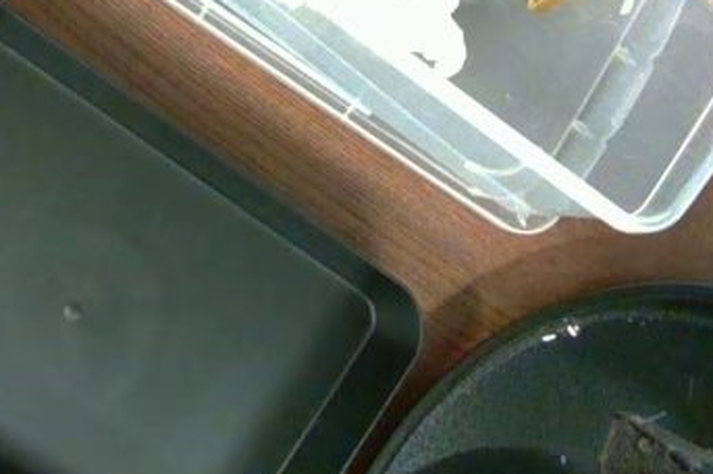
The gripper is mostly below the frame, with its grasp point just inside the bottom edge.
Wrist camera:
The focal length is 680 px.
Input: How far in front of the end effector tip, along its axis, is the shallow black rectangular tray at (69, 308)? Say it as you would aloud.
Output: One hundred eighty-nine millimetres.
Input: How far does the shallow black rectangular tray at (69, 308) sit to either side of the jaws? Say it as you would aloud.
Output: Left: ninety-six millimetres.
